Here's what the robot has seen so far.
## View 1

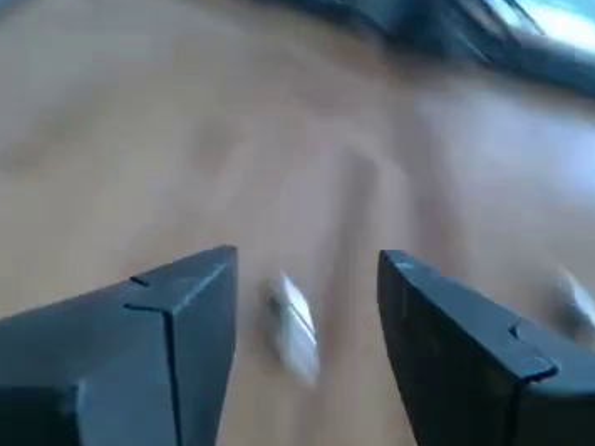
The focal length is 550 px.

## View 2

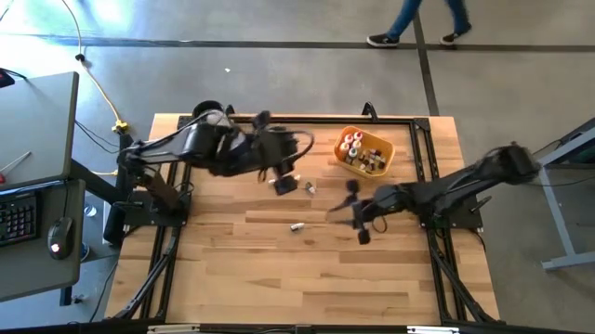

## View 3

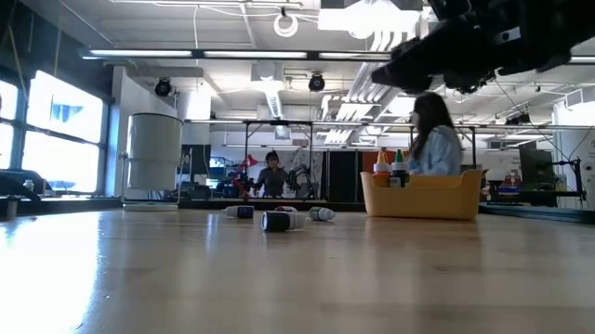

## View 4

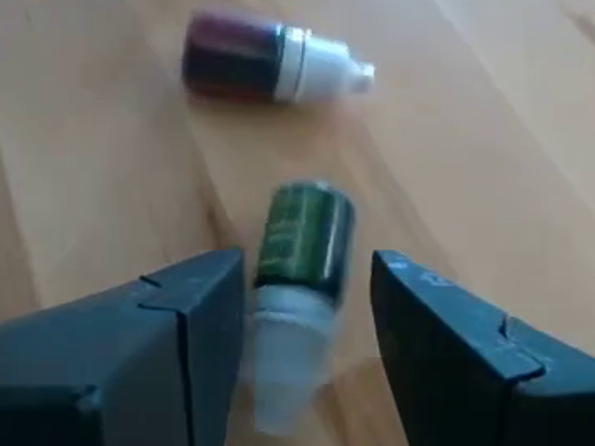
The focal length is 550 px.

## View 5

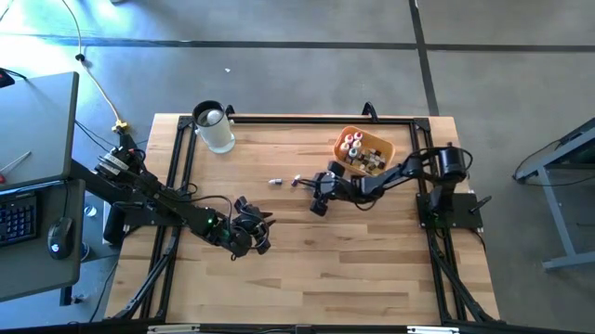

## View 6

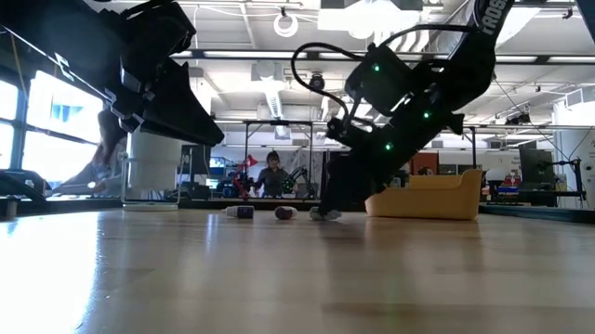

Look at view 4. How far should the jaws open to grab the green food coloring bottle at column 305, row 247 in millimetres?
16 millimeters

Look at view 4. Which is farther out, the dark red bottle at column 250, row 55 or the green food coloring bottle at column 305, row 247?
the dark red bottle

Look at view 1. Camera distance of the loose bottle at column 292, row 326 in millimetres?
286 millimeters

